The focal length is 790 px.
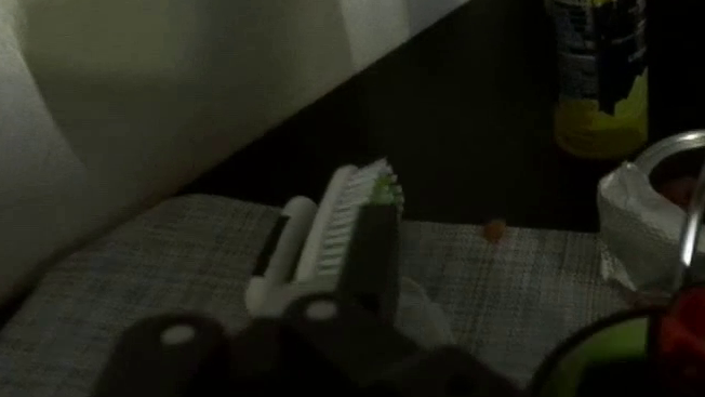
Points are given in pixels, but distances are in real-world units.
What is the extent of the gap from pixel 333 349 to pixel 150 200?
0.46m

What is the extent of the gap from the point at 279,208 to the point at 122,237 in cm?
9.4

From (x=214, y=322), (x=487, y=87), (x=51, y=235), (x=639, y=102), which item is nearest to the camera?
(x=214, y=322)

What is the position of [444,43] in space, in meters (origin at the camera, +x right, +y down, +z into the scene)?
(0.077, -0.129, 0.650)

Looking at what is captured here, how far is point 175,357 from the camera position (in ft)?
0.35

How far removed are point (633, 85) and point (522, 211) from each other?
0.318 ft

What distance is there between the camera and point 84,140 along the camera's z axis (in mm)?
498

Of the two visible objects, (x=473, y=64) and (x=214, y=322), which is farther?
(x=473, y=64)

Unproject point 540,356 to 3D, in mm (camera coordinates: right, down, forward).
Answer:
(89, 74, 370)

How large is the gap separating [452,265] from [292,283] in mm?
86

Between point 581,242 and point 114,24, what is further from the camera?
point 114,24

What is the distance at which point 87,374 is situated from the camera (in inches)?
16.84

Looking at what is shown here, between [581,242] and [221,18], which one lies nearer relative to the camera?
[581,242]

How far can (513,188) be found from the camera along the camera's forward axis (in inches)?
18.60

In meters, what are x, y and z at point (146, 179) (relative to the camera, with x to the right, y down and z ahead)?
(-0.131, -0.014, 0.536)

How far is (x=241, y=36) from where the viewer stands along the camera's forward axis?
0.55m

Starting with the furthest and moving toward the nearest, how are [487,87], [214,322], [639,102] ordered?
1. [487,87]
2. [639,102]
3. [214,322]

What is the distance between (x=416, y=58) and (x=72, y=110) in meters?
0.27

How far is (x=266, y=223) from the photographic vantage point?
0.49 meters

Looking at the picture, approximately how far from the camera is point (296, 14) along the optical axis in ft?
1.89

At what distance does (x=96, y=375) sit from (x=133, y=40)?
19.8 cm

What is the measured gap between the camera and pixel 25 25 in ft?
1.48

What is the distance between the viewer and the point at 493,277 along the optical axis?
1.372ft
